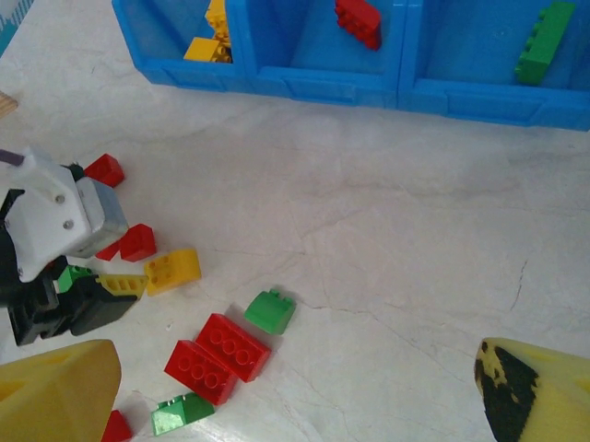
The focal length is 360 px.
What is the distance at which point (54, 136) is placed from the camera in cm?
51.1

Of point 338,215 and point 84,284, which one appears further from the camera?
point 338,215

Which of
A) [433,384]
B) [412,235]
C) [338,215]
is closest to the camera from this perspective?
[433,384]

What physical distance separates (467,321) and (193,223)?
28.7cm

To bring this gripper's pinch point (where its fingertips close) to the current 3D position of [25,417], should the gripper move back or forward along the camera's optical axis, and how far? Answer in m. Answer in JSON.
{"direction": "back", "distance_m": 0.030}

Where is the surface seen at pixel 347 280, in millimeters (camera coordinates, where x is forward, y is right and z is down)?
(335, 52, 54)

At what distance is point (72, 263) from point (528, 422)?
476 millimetres

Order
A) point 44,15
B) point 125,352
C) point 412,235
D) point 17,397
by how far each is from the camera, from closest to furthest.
1. point 17,397
2. point 412,235
3. point 125,352
4. point 44,15

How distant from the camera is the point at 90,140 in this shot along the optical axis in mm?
487

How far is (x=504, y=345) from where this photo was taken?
83 millimetres

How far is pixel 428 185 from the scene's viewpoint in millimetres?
339

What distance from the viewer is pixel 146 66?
0.42 m

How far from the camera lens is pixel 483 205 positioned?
1.049 ft

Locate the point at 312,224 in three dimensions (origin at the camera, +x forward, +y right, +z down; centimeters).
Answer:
(36.1, 2.1, 0.2)

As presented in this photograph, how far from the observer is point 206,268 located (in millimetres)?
381

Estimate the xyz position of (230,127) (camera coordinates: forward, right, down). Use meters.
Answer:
(0.425, -0.070, -0.111)

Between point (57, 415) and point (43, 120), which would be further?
point (43, 120)

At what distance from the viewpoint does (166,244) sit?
40.4 centimetres

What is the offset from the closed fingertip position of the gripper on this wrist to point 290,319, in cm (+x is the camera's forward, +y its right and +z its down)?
(24.7, -0.1, 5.7)

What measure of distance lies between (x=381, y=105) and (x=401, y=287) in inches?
6.82

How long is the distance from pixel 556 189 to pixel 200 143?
0.36 metres

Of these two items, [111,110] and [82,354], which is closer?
[82,354]

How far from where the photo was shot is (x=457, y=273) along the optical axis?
310mm

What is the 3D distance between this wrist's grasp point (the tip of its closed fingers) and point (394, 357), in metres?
0.24

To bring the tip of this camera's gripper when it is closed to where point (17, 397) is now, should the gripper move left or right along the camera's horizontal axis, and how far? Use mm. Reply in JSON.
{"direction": "left", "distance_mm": 50}

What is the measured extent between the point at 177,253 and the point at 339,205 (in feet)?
0.57

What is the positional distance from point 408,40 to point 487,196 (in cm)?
15.0
